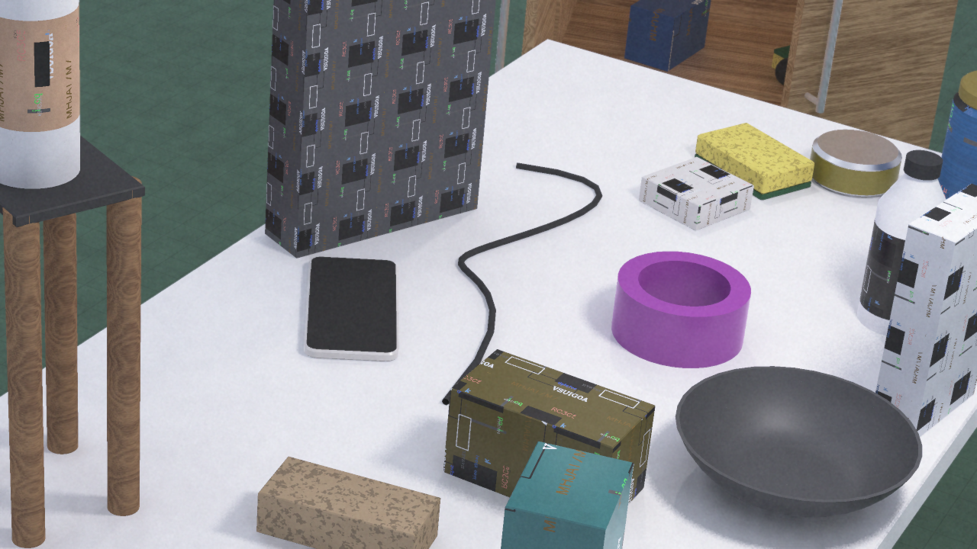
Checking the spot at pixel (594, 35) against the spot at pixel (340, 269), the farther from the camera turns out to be the spot at pixel (594, 35).
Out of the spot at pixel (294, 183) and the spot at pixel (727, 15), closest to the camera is the spot at pixel (294, 183).
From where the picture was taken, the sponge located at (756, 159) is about 2.06 meters away.
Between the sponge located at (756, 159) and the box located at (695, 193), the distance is 0.10 meters.
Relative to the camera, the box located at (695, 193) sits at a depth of 1.99 meters.
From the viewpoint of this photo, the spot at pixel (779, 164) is 2.05 meters away.
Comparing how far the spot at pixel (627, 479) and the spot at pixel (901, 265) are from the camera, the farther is the spot at pixel (901, 265).
